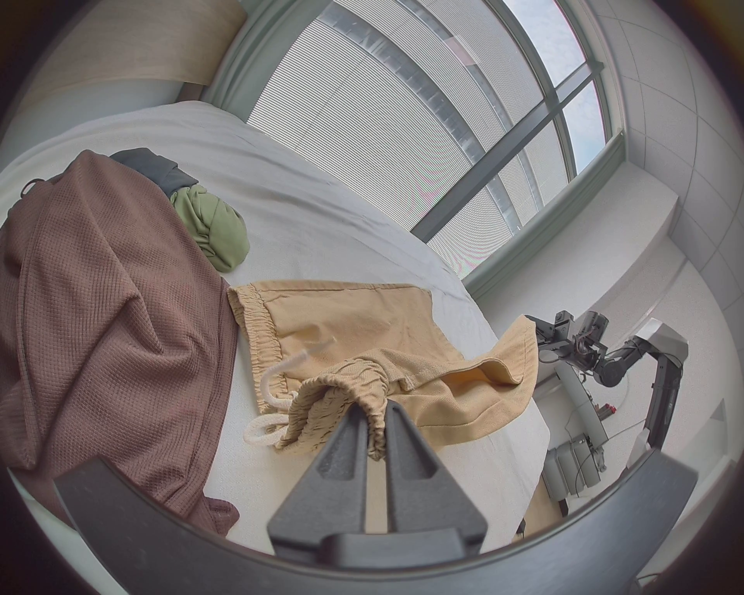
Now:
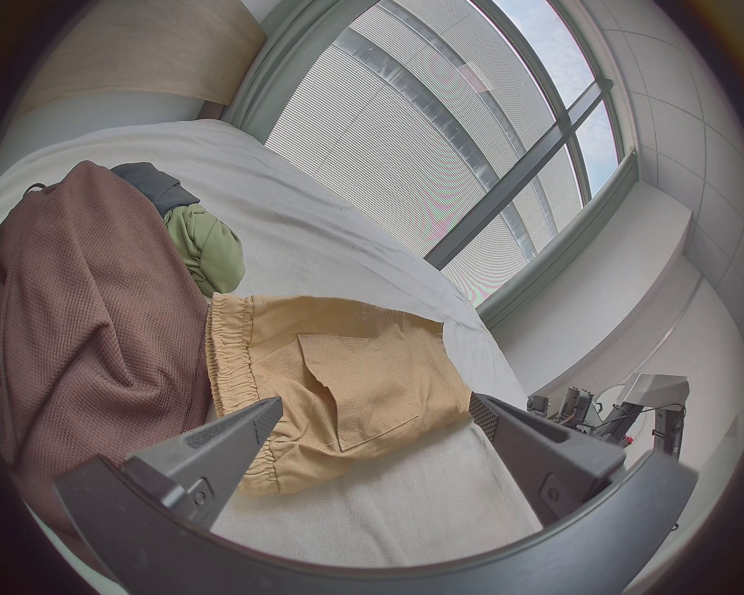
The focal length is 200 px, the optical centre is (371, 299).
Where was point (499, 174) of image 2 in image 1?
[485, 148]
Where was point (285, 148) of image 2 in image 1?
[267, 125]
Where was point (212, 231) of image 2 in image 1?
[217, 209]
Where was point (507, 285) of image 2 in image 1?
[492, 257]
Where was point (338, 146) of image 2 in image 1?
[322, 121]
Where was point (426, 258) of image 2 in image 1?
[412, 231]
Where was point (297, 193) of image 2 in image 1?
[284, 170]
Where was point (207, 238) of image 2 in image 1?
[214, 216]
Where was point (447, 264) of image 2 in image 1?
[433, 236]
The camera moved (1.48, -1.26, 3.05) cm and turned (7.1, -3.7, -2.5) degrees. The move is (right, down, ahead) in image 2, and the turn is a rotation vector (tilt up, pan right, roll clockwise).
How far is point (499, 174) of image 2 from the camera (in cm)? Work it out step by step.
In image 1: (485, 148)
Lens distortion: too large to triangulate
Depth by eye ≈ 112.9 cm
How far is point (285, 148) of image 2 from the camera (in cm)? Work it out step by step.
In image 1: (267, 125)
Lens distortion: too large to triangulate
Depth by eye ≈ 87.5 cm
